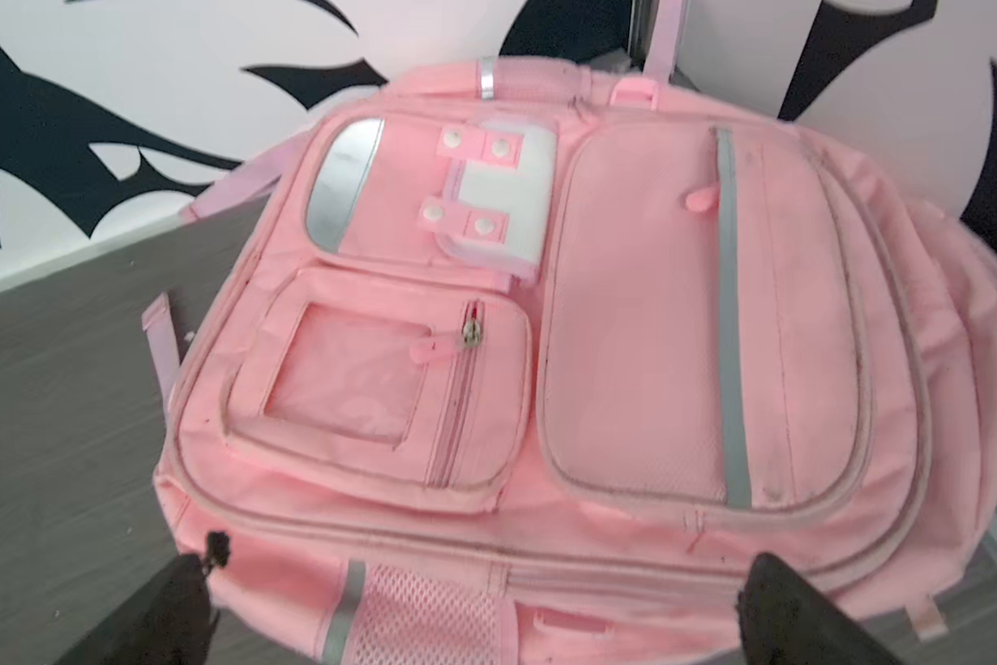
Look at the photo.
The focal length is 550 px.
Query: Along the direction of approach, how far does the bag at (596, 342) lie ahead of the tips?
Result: It's 16.6 cm.
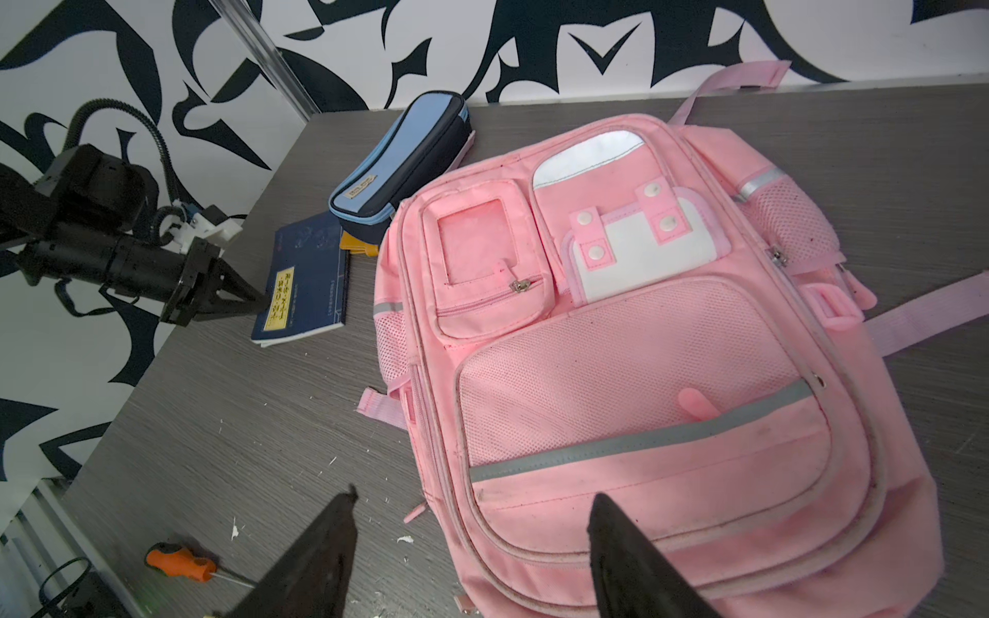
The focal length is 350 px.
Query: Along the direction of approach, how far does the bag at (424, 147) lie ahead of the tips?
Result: It's 42.9 cm.
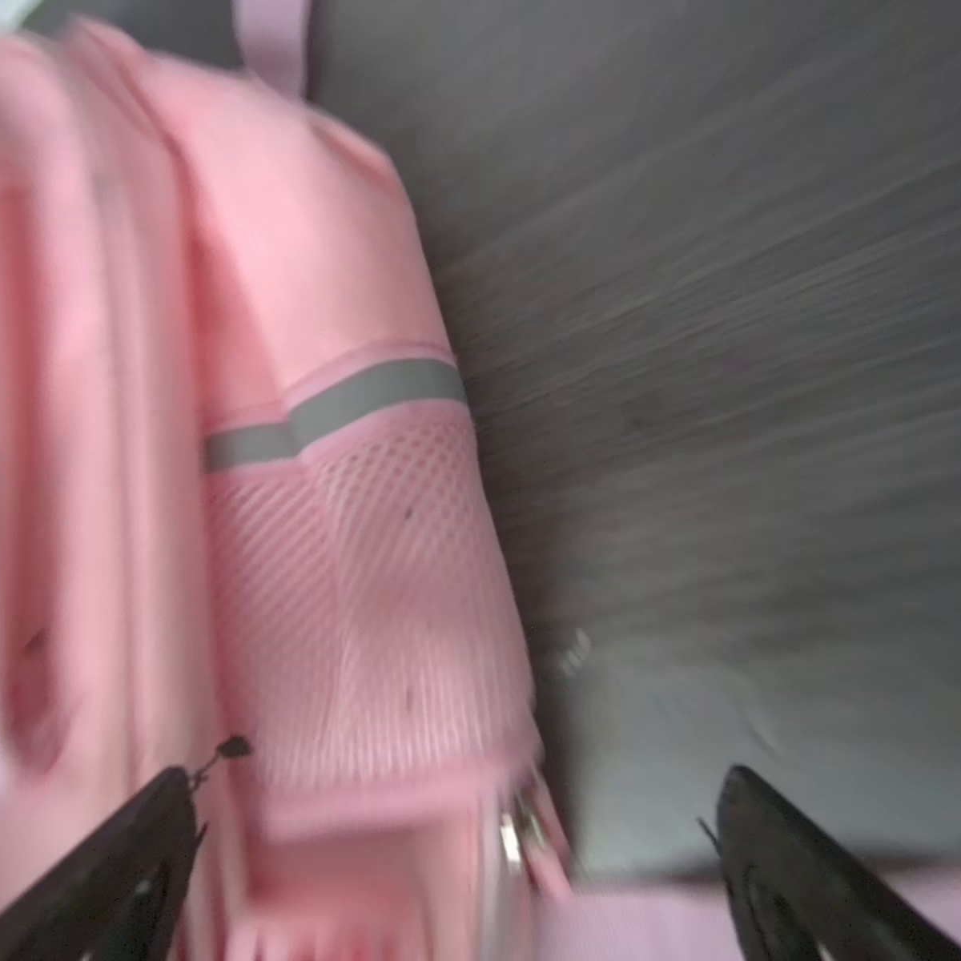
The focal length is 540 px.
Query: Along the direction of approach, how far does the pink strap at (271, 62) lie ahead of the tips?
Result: It's 17.2 cm.
